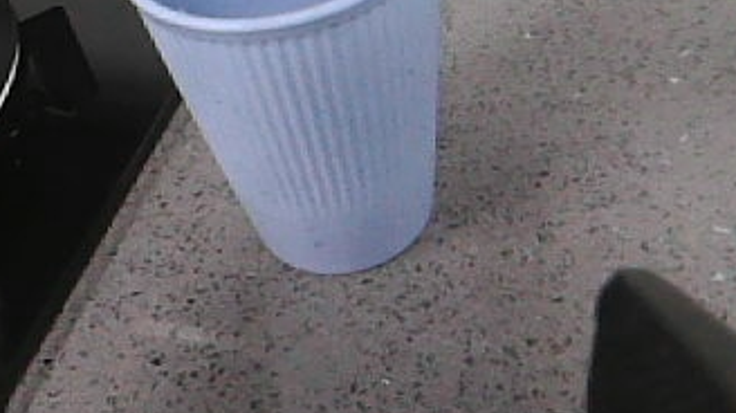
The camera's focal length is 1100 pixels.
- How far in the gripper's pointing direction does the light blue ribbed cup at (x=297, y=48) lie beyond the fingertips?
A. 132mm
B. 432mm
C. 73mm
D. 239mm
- A.
